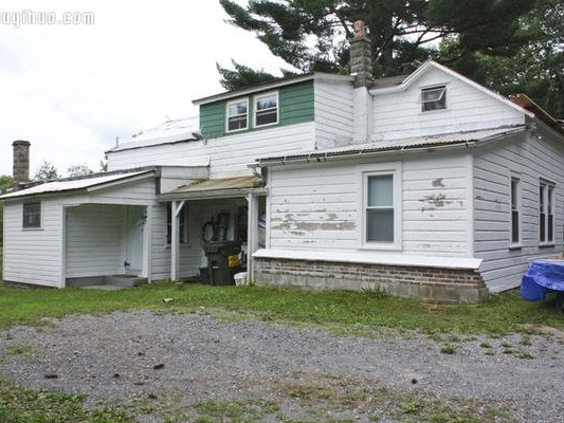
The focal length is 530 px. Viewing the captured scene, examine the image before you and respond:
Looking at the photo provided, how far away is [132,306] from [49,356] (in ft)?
14.1

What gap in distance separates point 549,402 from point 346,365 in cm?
212

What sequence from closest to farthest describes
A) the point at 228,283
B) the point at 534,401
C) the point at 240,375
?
the point at 534,401
the point at 240,375
the point at 228,283

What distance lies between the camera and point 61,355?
6533mm

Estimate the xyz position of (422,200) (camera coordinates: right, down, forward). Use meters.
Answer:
(2.77, -0.22, 10.37)

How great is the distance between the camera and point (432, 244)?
10.2m

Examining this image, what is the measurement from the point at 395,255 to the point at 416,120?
598 cm

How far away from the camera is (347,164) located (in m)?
11.5

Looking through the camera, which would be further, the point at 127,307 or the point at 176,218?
the point at 176,218

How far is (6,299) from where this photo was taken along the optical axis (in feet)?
40.7

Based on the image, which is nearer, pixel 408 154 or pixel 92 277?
pixel 408 154

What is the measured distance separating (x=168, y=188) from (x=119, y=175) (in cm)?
160

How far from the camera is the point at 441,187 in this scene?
33.3 ft

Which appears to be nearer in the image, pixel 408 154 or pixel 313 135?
pixel 408 154

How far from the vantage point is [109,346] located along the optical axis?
7012mm

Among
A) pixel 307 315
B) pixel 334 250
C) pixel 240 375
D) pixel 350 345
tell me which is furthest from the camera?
pixel 334 250

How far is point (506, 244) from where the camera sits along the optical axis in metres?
11.4

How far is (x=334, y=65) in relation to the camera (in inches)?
969

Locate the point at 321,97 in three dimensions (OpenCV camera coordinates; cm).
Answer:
(112, -325, 1500)

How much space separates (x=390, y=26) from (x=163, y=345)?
20670mm

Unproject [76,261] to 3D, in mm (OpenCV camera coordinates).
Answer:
(-5961, 1460, 15228)

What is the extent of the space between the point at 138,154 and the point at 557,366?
56.0ft

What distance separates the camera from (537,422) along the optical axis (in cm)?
420
